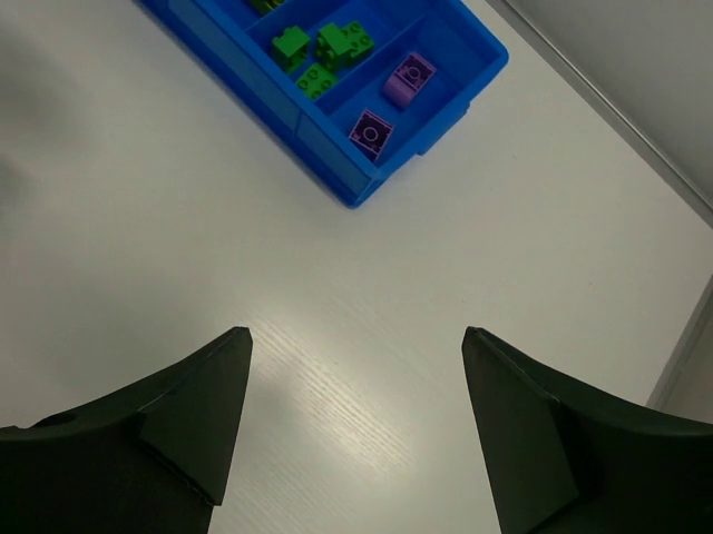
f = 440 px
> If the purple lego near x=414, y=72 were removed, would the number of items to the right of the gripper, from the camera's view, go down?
Yes.
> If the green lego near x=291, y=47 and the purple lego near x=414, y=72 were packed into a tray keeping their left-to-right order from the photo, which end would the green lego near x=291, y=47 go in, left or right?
Left.
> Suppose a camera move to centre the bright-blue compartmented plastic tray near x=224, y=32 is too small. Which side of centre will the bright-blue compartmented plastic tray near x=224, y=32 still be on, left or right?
Left.
